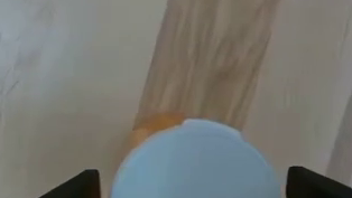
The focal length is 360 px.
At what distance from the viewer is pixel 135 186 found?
0.09 m

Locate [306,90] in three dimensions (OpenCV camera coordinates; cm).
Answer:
(5.7, -0.4, 16.1)

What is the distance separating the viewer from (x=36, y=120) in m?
0.14

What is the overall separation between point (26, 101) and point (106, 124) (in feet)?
0.11

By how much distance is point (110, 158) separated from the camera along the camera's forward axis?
15.0 centimetres

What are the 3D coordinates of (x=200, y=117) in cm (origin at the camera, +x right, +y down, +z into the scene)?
(1.0, 0.8, 15.5)

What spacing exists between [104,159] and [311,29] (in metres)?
0.10

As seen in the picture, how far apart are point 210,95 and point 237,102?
0.01 meters

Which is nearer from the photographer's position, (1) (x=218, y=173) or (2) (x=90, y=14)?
(1) (x=218, y=173)

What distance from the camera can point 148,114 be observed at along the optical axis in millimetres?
151

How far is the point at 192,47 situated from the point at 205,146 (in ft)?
0.23

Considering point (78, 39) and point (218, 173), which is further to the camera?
point (78, 39)

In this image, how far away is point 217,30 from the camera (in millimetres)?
154

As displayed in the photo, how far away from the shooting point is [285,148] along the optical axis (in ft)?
0.53

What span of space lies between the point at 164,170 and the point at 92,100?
6.9cm

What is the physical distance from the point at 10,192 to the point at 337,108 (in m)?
0.15

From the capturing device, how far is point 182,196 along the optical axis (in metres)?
0.09

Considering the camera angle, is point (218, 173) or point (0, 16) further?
point (0, 16)

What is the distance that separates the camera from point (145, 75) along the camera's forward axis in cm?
15.0

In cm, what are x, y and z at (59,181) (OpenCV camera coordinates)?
(-4.9, 3.5, 14.7)

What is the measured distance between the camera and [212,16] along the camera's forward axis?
6.02 inches
